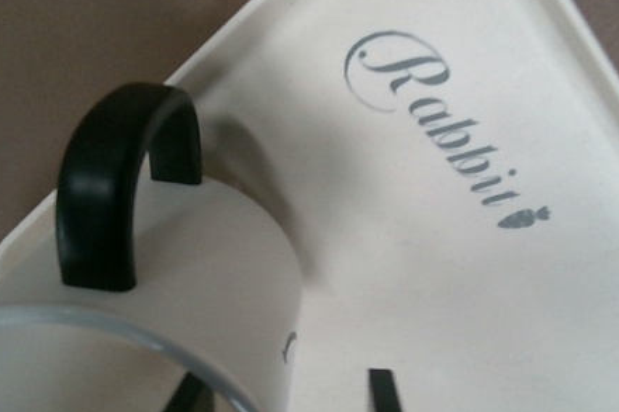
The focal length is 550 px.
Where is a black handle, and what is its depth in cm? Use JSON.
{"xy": [123, 191], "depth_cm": 11.1}
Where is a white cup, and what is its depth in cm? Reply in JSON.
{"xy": [207, 276], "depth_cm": 13.4}
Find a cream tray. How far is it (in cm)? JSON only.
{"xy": [543, 291], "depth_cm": 20.0}
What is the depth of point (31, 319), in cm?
10.7
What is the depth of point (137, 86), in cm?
13.0
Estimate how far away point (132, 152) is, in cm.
11.4
